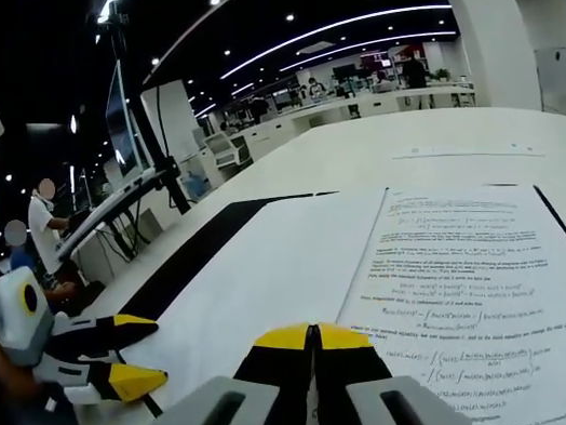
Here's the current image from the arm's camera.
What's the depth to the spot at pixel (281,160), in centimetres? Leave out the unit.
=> 60.8
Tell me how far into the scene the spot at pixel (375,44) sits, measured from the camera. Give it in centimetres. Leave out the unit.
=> 481.7
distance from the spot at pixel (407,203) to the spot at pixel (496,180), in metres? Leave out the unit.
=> 0.138
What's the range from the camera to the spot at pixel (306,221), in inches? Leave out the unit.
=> 9.9
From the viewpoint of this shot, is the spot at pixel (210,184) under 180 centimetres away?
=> No.
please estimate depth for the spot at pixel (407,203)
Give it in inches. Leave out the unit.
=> 7.8
